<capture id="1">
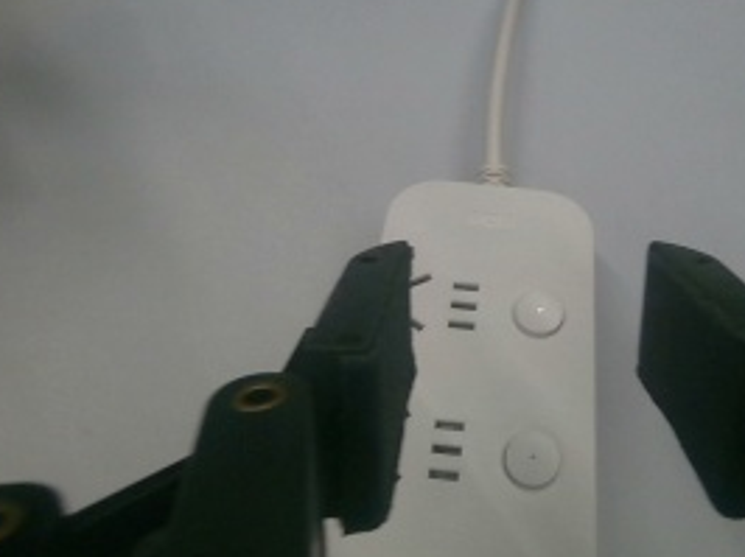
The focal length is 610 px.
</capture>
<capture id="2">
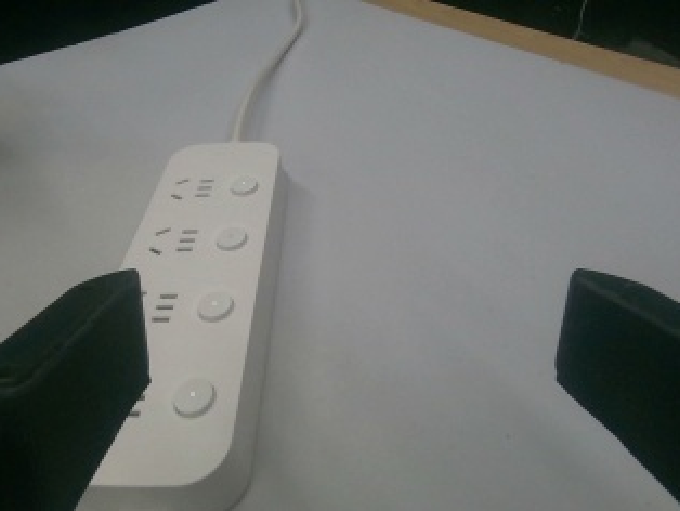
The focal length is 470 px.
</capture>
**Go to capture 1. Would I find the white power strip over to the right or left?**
right

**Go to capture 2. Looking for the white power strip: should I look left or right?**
left

